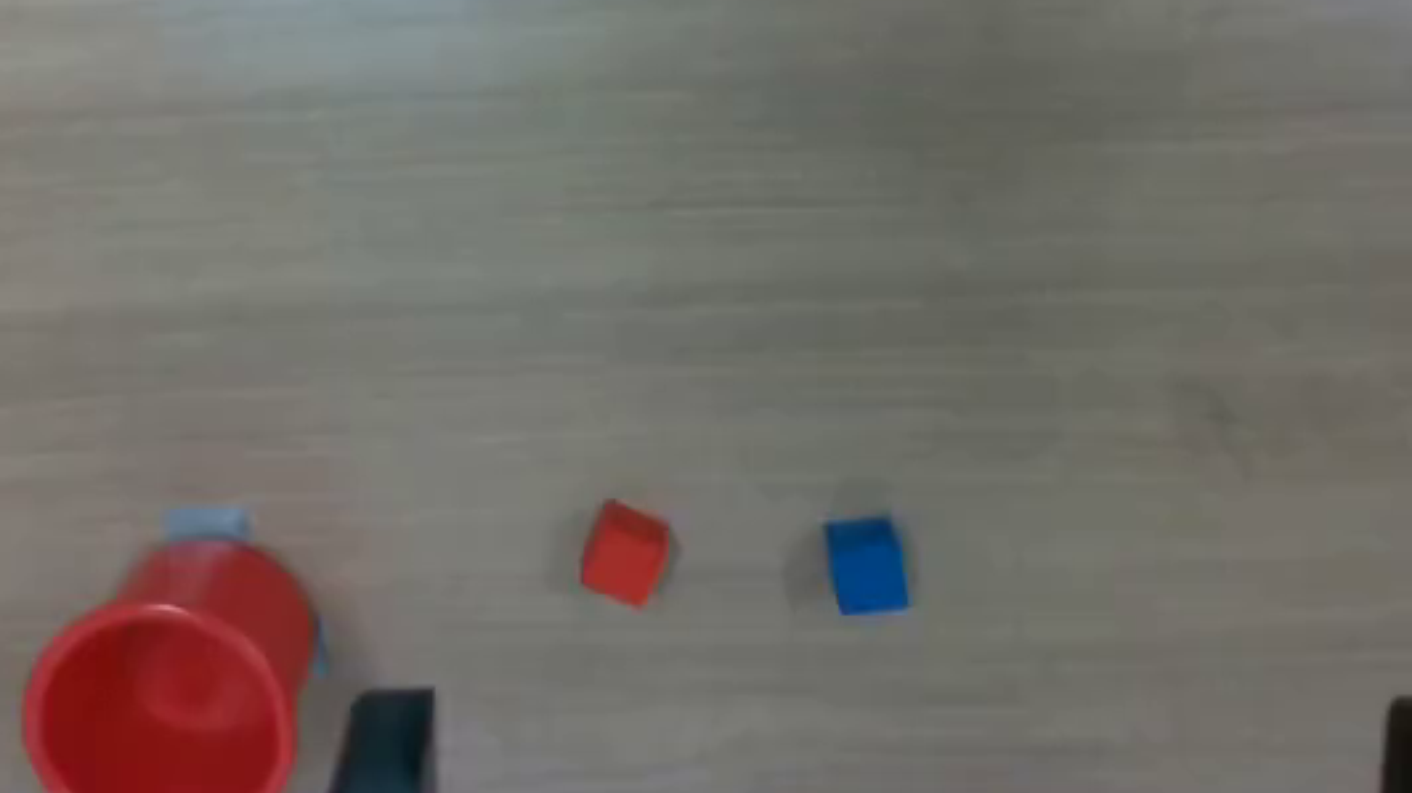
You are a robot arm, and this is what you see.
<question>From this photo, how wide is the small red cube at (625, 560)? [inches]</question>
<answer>Around 1.1 inches across.</answer>
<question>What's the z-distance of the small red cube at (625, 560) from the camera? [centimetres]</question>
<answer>Approximately 59.3 centimetres.</answer>
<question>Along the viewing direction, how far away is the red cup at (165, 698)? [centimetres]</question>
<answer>63.7 centimetres or so.</answer>
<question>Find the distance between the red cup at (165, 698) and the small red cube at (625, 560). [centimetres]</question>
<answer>Best guess: 19.3 centimetres.</answer>
